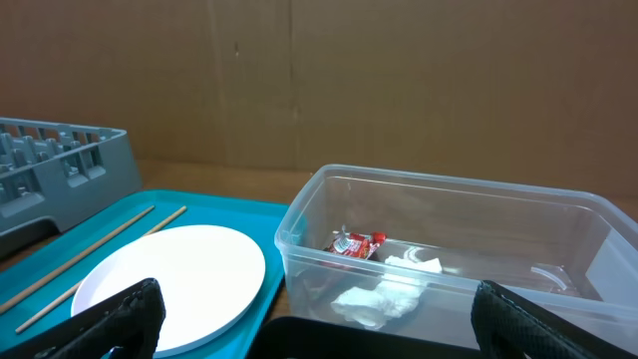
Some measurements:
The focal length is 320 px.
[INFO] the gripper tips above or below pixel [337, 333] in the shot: Above
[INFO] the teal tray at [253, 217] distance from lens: 18.9 inches
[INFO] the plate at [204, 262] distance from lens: 14.9 inches
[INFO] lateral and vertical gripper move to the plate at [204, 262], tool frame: Left by 5.2 inches, then down by 6.9 inches
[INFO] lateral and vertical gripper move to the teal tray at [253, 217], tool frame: Left by 3.7 inches, then down by 7.2 inches
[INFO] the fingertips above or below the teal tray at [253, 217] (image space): Below
